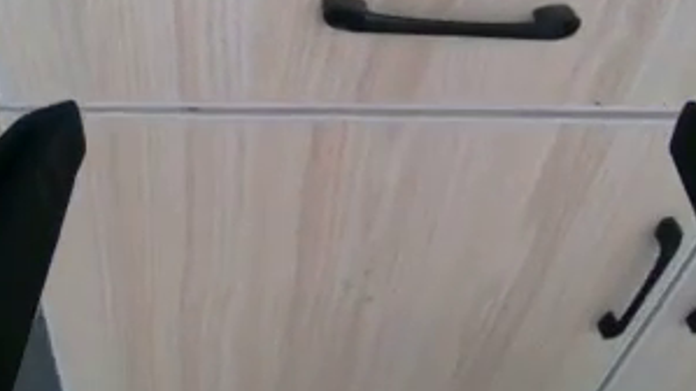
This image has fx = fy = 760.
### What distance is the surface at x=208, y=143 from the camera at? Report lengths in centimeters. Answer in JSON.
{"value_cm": 42.6}

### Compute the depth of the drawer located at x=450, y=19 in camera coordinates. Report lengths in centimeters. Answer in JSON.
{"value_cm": 39.6}

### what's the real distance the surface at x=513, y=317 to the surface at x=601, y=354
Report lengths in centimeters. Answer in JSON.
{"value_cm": 11.3}

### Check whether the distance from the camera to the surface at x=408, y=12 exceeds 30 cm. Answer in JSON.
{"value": true}

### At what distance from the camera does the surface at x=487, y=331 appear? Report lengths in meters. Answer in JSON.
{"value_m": 0.596}

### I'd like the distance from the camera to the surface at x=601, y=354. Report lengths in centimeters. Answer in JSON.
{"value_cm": 64.7}

